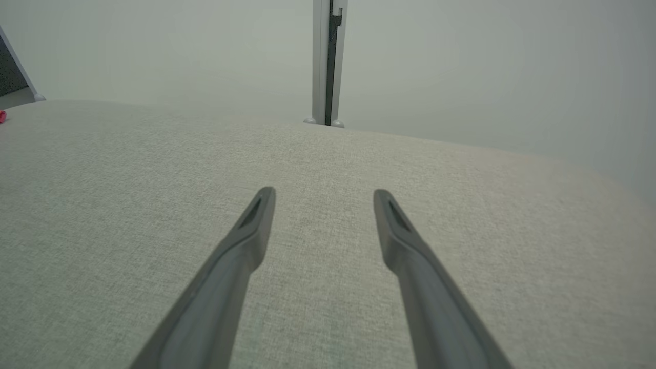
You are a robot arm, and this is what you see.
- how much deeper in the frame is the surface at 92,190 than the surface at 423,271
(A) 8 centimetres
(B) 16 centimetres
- B
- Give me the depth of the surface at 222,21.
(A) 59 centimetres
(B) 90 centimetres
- A
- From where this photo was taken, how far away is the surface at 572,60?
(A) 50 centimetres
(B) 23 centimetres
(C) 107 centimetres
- A
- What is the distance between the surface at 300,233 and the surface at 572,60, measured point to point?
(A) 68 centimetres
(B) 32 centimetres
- A
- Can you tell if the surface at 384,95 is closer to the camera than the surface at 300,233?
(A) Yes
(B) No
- B
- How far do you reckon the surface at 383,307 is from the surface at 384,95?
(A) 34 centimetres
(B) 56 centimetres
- B
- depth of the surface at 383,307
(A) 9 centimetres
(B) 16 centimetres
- B
